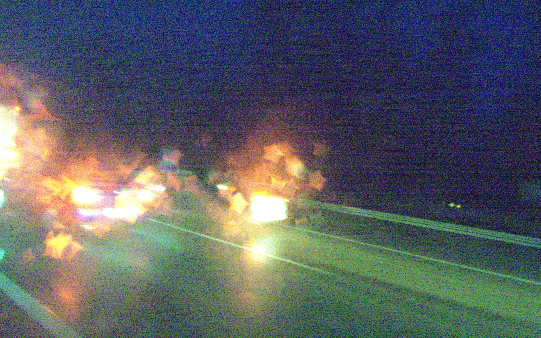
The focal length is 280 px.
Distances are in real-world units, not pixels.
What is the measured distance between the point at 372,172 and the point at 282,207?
14779 millimetres

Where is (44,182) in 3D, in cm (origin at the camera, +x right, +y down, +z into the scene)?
(-423, 24, 534)

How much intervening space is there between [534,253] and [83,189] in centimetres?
1522

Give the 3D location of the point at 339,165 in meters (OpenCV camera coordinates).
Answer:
(5.60, -0.22, 22.93)

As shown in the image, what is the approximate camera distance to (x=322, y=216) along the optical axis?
13.2 m

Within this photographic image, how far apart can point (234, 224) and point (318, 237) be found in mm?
2528

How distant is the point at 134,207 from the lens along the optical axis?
448 cm

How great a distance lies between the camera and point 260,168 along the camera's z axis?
22974 millimetres

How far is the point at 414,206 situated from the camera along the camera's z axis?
16222 millimetres

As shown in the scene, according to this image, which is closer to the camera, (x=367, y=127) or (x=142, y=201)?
(x=367, y=127)

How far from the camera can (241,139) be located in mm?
33048

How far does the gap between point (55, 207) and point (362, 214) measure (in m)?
10.8

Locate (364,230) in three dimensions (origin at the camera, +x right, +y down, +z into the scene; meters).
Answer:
(4.01, 2.55, 12.05)

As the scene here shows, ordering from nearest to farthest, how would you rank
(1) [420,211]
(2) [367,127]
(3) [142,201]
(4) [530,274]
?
(2) [367,127], (3) [142,201], (4) [530,274], (1) [420,211]

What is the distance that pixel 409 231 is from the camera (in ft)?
42.8

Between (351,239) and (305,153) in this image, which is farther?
(305,153)

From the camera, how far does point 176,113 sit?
67.2ft

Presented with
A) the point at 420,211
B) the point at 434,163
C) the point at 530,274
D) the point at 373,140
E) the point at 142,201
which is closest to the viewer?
the point at 142,201

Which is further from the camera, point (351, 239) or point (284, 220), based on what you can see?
point (351, 239)

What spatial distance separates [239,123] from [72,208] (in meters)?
29.7

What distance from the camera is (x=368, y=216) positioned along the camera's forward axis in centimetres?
1215

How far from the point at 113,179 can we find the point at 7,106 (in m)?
22.4

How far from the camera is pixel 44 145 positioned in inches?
847
